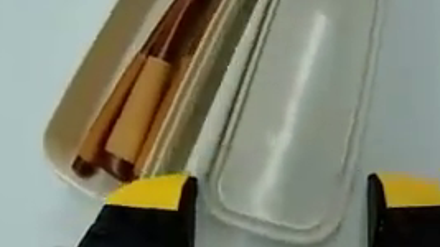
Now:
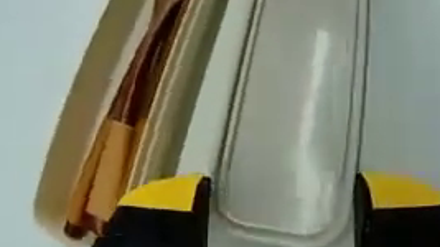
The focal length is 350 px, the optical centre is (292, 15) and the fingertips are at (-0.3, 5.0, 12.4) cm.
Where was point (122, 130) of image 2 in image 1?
[159, 67]
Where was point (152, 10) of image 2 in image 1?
out of view
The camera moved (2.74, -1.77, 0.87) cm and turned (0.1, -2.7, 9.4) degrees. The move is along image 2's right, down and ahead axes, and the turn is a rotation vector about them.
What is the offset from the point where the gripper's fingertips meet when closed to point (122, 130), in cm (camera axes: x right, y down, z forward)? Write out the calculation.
Match in image 1: (159, 67)
Lens distortion: too large to triangulate
Depth ≈ 13.5 cm
Right of the camera ≈ -7.5 cm
Down from the camera ≈ 5.1 cm
From the fingertips = (right, down, depth) - fingertips = (-7.5, 5.1, 13.5) - (-0.3, 5.0, 12.4) = (-7.2, 0.1, 1.1) cm
Between the fingers? no
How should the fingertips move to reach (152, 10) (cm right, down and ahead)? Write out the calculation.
Match in image 1: out of view, so can't triangulate
Depth ≈ 16.8 cm
Right of the camera ≈ -7.1 cm
Down from the camera ≈ -0.2 cm
From the fingertips = (right, down, depth) - fingertips = (-7.1, -0.2, 16.8) - (-0.3, 5.0, 12.4) = (-6.8, -5.2, 4.4) cm
Between the fingers? no
